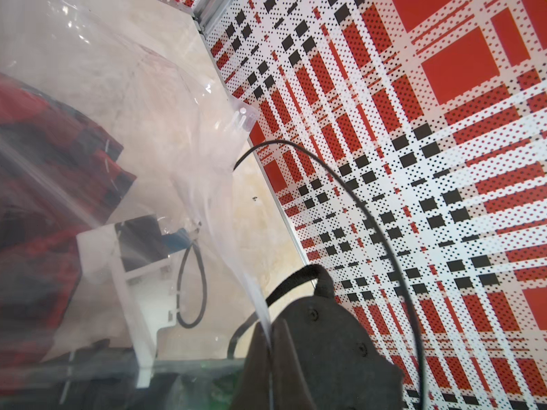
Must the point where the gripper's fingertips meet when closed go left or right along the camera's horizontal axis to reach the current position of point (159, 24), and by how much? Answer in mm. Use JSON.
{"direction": "left", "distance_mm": 188}

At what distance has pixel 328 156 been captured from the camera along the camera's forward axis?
0.468 metres

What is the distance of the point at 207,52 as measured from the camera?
45.2cm

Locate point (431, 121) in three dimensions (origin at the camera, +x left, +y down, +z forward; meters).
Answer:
(-0.250, -0.124, 0.370)

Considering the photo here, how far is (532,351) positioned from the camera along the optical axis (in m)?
0.385

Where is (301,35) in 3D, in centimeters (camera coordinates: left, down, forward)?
(-5.2, -29.9, 43.0)

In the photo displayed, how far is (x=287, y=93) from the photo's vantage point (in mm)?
473

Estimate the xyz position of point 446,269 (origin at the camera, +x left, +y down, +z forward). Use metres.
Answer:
(-0.307, 0.107, 0.417)

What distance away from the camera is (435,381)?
484 millimetres

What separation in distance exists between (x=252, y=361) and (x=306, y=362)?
0.039m

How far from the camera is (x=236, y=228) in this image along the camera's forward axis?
1.182 feet

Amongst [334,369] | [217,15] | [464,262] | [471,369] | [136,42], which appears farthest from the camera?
[217,15]

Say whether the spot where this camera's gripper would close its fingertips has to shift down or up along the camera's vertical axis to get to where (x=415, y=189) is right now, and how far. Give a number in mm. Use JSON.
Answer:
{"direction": "up", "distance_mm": 75}

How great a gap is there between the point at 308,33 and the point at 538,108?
354mm

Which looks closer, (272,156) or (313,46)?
(313,46)

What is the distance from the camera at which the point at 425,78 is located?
0.359m

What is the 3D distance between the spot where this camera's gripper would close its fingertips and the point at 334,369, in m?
0.034

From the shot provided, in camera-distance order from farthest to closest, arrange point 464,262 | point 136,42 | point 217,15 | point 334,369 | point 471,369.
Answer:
point 217,15 → point 471,369 → point 464,262 → point 136,42 → point 334,369

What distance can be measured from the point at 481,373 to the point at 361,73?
55.5 centimetres

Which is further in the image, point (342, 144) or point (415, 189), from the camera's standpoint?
point (342, 144)

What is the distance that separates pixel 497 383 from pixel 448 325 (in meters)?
0.117

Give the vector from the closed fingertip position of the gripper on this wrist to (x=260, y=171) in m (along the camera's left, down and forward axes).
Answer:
(0.024, -0.112, 0.361)

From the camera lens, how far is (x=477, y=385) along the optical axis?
1.453 feet

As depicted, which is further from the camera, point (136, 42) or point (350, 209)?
point (350, 209)

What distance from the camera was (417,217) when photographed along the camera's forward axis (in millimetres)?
418

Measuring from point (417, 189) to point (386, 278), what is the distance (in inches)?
7.19

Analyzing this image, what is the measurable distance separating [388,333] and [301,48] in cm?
58.2
